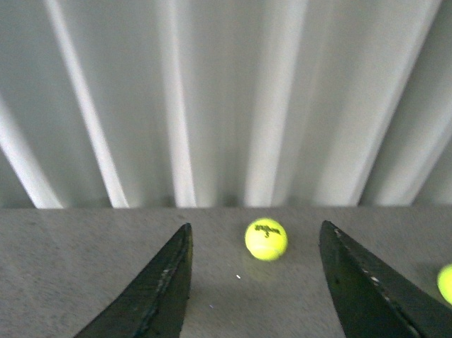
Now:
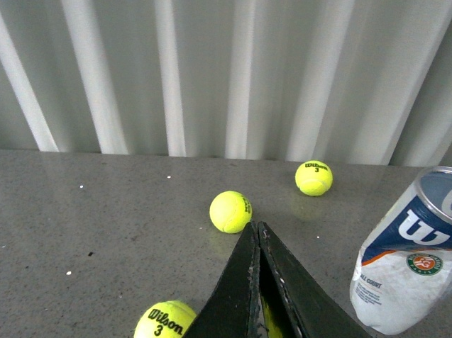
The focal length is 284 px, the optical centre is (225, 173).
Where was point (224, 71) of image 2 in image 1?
[159, 118]
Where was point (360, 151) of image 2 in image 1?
[326, 193]
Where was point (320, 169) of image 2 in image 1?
[270, 234]
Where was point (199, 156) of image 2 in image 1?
[146, 204]
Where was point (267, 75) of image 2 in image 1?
[209, 122]
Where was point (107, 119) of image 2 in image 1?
[30, 175]
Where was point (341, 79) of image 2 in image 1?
[295, 123]
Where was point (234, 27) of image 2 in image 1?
[162, 72]
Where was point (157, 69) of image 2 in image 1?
[80, 119]
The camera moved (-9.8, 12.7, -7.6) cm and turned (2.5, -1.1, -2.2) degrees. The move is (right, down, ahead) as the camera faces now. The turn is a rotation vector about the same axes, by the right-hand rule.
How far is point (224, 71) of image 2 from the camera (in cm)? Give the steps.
Same point in image 1: (159, 118)
Lens distortion: small
With the camera's turn undone = (159, 118) rotated by (-2.5, 1.1, 2.2) degrees = (167, 129)
Parallax in y = 129 − 71 = 58 px
Pixels from centre = 129 − 173 = -44 px
Depth = (focal length × move down − pixels from centre × move ahead) / parallax = (284 × 12.7 − (-44) × (-7.6)) / 58 = (3606.8 − 334.4) / 58 = 3272.4 / 58 = 56.4 cm
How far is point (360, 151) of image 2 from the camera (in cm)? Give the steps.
Same point in image 1: (326, 193)
Lens distortion: small
With the camera's turn undone = (326, 193) rotated by (-2.5, 1.1, 2.2) degrees = (332, 210)
Parallax in y = 210 − 151 = 59 px
Pixels from centre = 210 − 173 = 37 px
Depth = (focal length × move down − pixels from centre × move ahead) / parallax = (284 × 12.7 − 37 × (-7.6)) / 59 = (3606.8 − (-281.2)) / 59 = 3888 / 59 = 65.9 cm
